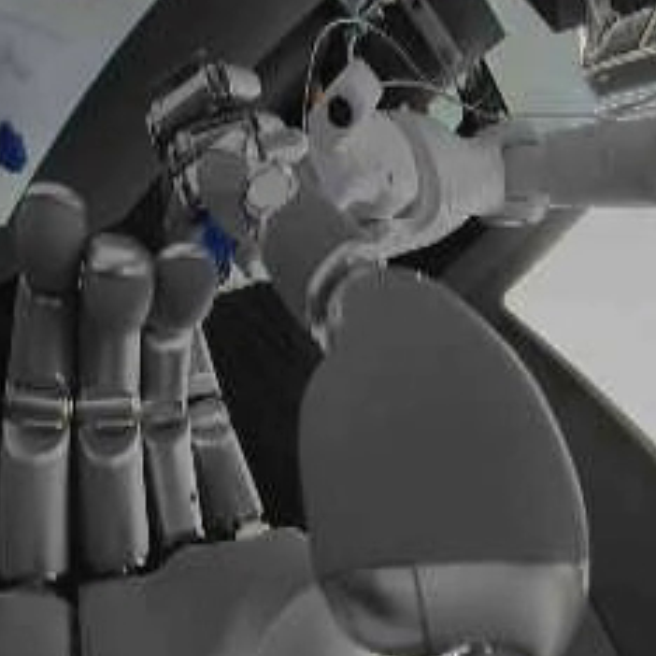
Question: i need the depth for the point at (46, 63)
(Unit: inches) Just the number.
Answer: 6.4

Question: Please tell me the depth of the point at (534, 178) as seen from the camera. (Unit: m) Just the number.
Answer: 0.432

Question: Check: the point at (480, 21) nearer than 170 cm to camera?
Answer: Yes

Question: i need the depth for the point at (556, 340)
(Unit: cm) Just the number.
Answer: 194.7

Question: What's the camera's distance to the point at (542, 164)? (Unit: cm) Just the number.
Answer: 42.4

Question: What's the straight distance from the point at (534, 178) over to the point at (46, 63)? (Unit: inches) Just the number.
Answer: 20.0

